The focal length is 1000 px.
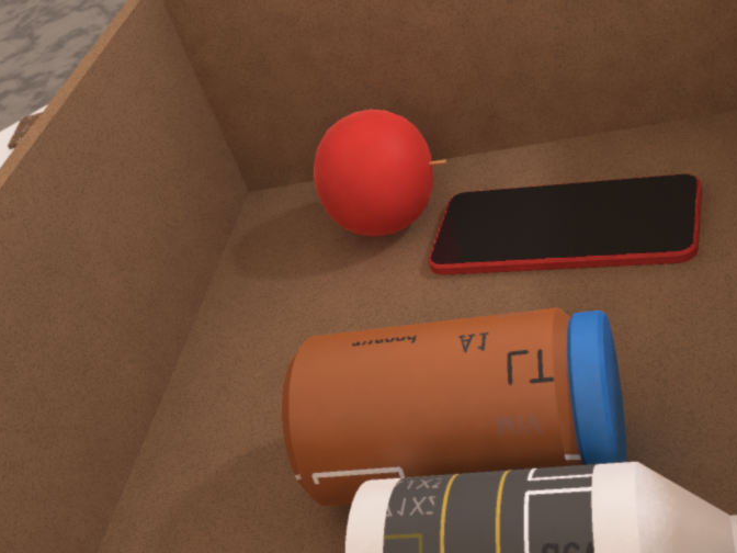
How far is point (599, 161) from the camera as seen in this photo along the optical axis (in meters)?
0.634

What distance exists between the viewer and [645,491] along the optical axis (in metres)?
0.355

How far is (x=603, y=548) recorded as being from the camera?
1.131 ft

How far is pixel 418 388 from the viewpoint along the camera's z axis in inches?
16.48

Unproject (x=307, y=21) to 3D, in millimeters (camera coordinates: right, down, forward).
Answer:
(-39, -163, 639)

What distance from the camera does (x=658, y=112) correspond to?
2.104 ft

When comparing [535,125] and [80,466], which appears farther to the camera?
[535,125]

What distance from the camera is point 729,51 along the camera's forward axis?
23.88 inches

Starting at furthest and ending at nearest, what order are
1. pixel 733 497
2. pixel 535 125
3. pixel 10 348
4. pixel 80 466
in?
1. pixel 535 125
2. pixel 80 466
3. pixel 10 348
4. pixel 733 497

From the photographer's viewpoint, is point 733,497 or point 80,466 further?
point 80,466

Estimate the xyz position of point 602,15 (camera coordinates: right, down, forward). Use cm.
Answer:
(14.2, -15.8, 60.5)

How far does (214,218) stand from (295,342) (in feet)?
0.443

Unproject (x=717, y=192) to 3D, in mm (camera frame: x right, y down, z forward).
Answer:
(202, -49, 575)

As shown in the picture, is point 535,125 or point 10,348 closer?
point 10,348

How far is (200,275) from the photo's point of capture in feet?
2.126

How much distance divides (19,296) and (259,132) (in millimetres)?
268

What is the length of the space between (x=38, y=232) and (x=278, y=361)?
0.156 m

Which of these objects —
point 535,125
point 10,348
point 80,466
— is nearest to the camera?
point 10,348

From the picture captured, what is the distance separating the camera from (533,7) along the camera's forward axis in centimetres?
60.8

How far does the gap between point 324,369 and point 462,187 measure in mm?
254

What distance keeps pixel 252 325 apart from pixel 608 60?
0.276 m

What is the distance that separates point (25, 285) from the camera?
1.571ft

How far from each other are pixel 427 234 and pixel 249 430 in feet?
0.571
